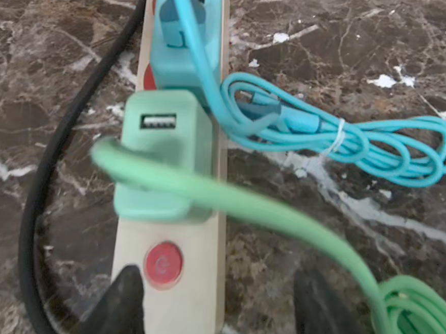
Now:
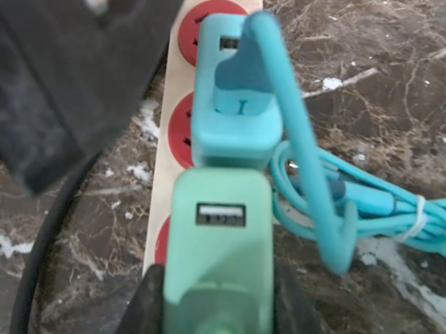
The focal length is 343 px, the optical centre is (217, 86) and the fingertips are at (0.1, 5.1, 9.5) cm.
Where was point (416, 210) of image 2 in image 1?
[337, 129]
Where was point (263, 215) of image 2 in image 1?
[188, 120]
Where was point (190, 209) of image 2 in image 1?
[136, 119]
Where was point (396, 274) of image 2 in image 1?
[321, 183]
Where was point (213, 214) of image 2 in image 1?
[154, 122]
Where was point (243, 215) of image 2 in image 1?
[175, 121]
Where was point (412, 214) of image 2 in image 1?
[333, 132]
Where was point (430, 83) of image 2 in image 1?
[361, 37]
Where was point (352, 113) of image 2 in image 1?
[296, 61]
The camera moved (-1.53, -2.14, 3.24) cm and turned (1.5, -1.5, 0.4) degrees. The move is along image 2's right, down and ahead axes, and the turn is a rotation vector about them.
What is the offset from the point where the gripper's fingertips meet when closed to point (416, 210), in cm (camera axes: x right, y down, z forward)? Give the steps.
Match in image 1: (337, 129)
Lens distortion: small
Corrected for the turn = (337, 129) rotated by (-1.5, 1.5, -0.4) degrees = (348, 138)
Parallax in y = 138 - 210 = -72 px
Pixels from centre = 138 - 86 = 52 px
Depth = (focal length · move down - pixels from centre · move ahead) / parallax = (343 · (-2.14) - 52 · 3.24) / (-72) = (-734.02 - 168.48) / (-72) = -902.5 / (-72) = 12.5 cm
Right of the camera ≈ 7.2 cm
Down from the camera ≈ 4.2 cm
Offset = (right, down, depth) - fingertips = (7.2, 4.2, 12.5) - (0.1, 5.1, 9.5) = (7.1, -0.9, 3.0) cm
Is that point where the fingertips would close? no
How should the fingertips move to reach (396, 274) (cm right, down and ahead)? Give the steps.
Match in image 1: (321, 183)
Lens distortion: small
Corrected for the turn = (321, 183) rotated by (-1.5, 1.5, -0.4) degrees = (332, 193)
Parallax in y = 193 - 274 = -81 px
Pixels from centre = 193 - 86 = 107 px
Depth = (focal length · move down - pixels from centre · move ahead) / parallax = (343 · (-2.14) - 107 · 3.24) / (-81) = (-734.02 - 346.68) / (-81) = -1080.7 / (-81) = 13.3 cm
Right of the camera ≈ 7.0 cm
Down from the camera ≈ 6.8 cm
Offset = (right, down, depth) - fingertips = (7.0, 6.8, 13.3) - (0.1, 5.1, 9.5) = (6.9, 1.7, 3.8) cm
Is that point where the fingertips would close? no
